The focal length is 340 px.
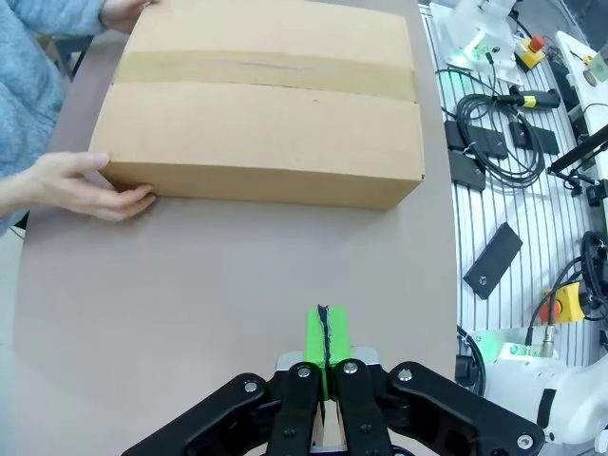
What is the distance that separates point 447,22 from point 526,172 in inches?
16.29

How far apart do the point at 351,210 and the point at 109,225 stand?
0.31 metres

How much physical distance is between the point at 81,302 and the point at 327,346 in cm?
37.7

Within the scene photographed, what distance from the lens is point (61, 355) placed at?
0.34 meters

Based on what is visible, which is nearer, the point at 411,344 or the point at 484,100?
the point at 411,344

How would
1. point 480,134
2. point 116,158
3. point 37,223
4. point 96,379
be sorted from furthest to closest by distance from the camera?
point 480,134, point 37,223, point 96,379, point 116,158

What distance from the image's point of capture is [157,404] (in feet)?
1.13

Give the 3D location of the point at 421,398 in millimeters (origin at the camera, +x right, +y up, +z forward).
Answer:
(36, -50, 91)

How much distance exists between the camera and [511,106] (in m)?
0.66

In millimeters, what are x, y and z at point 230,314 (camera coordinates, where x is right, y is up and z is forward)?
(-82, -95, 381)

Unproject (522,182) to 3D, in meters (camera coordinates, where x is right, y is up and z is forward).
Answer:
(0.451, 0.101, 0.602)

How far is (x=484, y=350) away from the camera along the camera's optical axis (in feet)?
1.72

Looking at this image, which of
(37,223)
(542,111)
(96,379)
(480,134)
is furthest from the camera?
(542,111)

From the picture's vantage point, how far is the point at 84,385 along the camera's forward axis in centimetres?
33.8

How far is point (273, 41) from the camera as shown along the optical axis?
0.36m

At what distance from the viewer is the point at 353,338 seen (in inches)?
15.22

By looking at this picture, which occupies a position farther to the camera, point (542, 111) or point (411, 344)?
point (542, 111)

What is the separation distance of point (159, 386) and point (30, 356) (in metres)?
0.20

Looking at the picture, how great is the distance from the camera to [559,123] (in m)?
0.69

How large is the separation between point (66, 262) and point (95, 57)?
34.6cm

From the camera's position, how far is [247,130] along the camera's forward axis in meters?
0.33

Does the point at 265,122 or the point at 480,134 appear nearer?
the point at 265,122

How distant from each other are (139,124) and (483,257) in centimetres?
58.0
